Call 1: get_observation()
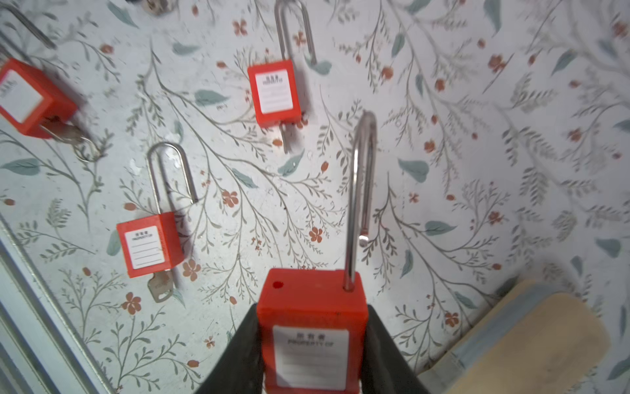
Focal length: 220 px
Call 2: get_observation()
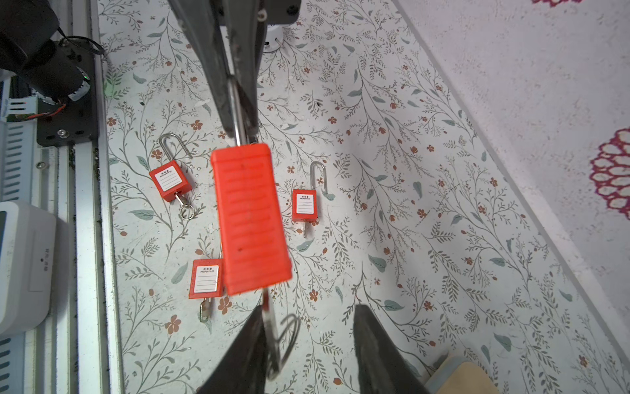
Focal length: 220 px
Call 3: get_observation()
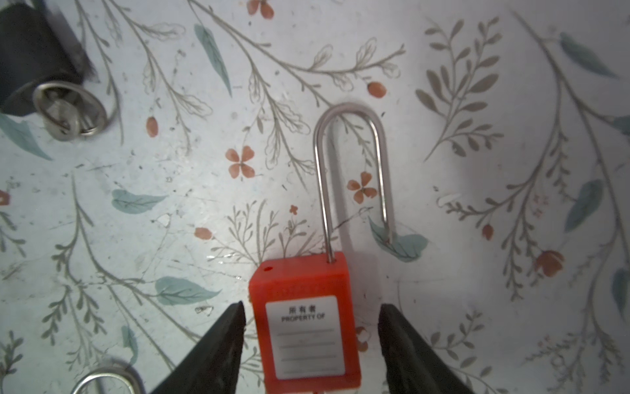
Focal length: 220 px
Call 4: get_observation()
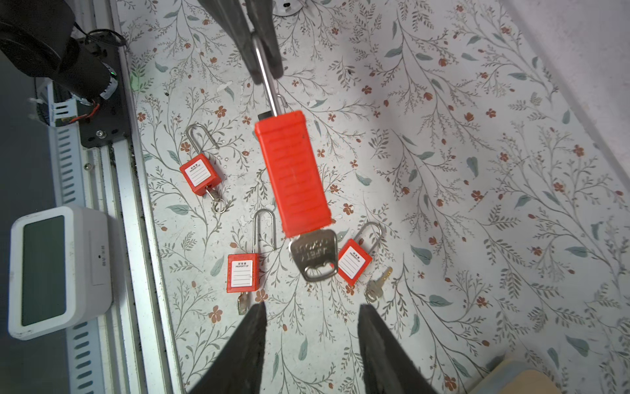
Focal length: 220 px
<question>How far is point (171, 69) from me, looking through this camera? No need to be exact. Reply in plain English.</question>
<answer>Point (171, 69) has a depth from the camera of 38 centimeters.</answer>
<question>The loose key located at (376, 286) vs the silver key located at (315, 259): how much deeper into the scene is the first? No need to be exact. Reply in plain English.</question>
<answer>Relative to the silver key located at (315, 259), the loose key located at (376, 286) is further back by 20 centimeters.</answer>
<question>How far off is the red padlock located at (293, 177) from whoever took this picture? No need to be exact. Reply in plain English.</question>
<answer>The red padlock located at (293, 177) is at a depth of 9 centimeters.</answer>
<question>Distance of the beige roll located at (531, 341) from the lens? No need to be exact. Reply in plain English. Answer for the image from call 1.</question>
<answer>The distance from the camera to the beige roll located at (531, 341) comes out to 19 centimeters.</answer>
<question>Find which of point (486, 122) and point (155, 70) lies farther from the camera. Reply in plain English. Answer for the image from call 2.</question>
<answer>Between point (155, 70) and point (486, 122), the one that lies farther from the camera is point (486, 122).</answer>
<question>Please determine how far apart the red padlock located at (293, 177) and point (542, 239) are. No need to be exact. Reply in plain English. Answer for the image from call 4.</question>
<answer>The actual distance between the red padlock located at (293, 177) and point (542, 239) is close to 43 centimeters.</answer>
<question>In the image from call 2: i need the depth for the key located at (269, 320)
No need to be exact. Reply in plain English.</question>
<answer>Seen from the camera, the key located at (269, 320) lies at a depth of 9 centimeters.</answer>
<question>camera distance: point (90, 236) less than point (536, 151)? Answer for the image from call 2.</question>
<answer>yes</answer>
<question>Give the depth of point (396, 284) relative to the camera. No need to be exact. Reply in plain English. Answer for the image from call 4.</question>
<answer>The photo places point (396, 284) at a depth of 31 centimeters.</answer>
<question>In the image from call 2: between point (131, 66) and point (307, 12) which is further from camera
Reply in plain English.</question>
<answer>Given point (131, 66) and point (307, 12), the farther one from the lens is point (307, 12).</answer>
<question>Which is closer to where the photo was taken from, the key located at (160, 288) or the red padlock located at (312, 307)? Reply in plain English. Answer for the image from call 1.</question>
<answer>Looking at the key located at (160, 288) and the red padlock located at (312, 307), what sits nearer the lens is the red padlock.</answer>
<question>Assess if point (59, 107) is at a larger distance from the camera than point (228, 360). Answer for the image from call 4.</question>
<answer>yes</answer>
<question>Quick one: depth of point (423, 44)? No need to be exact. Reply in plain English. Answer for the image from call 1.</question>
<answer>The camera sees point (423, 44) at a depth of 21 centimeters.</answer>
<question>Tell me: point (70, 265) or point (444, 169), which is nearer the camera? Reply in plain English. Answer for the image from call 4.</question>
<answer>Of point (70, 265) and point (444, 169), the lower depth value goes to point (70, 265).</answer>
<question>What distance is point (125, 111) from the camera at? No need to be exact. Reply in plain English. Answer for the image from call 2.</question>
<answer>In camera coordinates, point (125, 111) has a depth of 37 centimeters.</answer>
